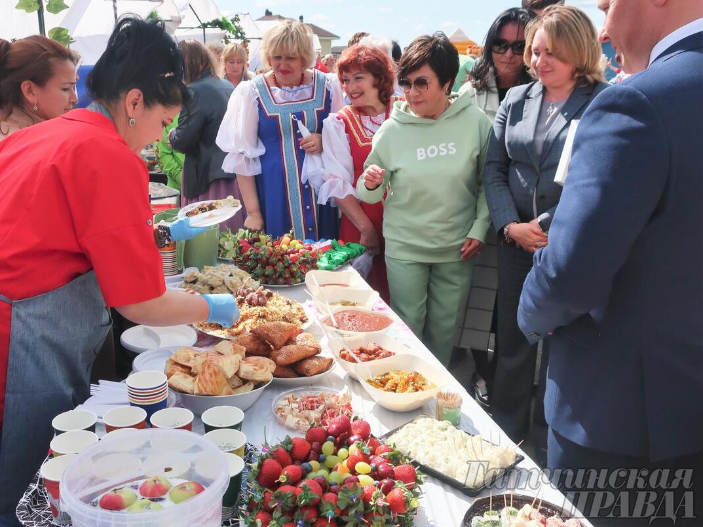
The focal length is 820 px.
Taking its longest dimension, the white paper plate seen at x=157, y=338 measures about 0.2 m.
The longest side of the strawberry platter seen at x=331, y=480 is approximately 0.3 m.
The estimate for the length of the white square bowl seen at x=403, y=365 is 0.2 m.
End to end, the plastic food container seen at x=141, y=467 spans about 0.3 m.
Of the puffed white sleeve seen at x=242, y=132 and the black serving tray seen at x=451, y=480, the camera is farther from the puffed white sleeve.
